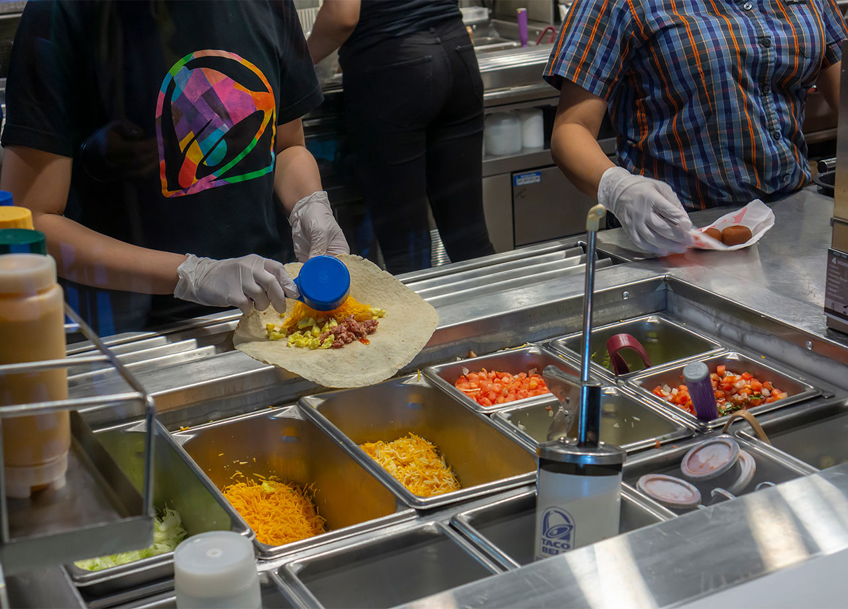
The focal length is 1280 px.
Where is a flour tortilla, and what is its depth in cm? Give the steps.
Position in the image: (354, 355)
Opposite edges: (240, 350), (436, 316)
Apparent span = sqrt((436 - 240)^2 + (350 - 316)^2) = 199 px
Actual span ≈ 27.1 cm
Depth = focal length * actual span / apparent span = 1280 * 27.1 / 199 = 174.3 cm
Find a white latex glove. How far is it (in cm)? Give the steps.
Position in the image: (235, 283)
Opposite edges: (180, 279), (297, 287)
Apparent span = sqrt((297 - 180)^2 + (287 - 279)^2) = 117 px
Actual span ≈ 16.4 cm
Depth = focal length * actual span / apparent span = 1280 * 16.4 / 117 = 179.4 cm
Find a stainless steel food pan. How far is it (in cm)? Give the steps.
Position in the image: (294, 465)
Opposite edges: (179, 433), (413, 515)
Apparent span = sqrt((413 - 179)^2 + (515 - 433)^2) = 248 px
Actual span ≈ 31.6 cm
Depth = focal length * actual span / apparent span = 1280 * 31.6 / 248 = 163.1 cm
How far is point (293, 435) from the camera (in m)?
1.65
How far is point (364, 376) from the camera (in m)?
1.66
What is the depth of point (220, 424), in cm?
161.8
